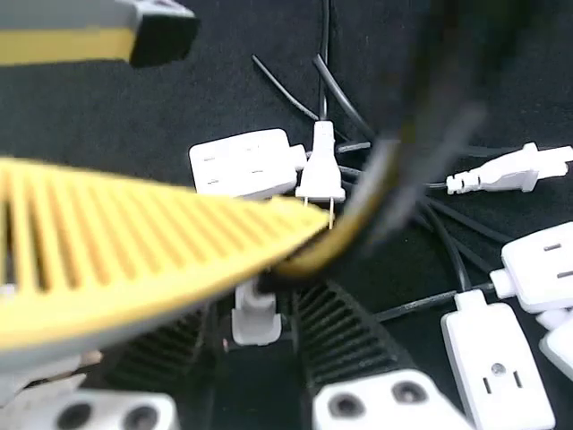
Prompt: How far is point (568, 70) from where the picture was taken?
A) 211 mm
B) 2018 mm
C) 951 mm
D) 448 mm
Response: A

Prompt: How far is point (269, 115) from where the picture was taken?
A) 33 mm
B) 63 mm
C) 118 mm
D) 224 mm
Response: D

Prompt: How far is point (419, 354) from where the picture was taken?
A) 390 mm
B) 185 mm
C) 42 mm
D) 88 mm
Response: B

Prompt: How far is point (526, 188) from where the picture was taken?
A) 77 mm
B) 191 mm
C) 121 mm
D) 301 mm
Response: B

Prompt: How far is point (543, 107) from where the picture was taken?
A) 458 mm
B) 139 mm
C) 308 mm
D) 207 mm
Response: D

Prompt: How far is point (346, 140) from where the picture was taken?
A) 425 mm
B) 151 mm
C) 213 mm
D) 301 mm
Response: C

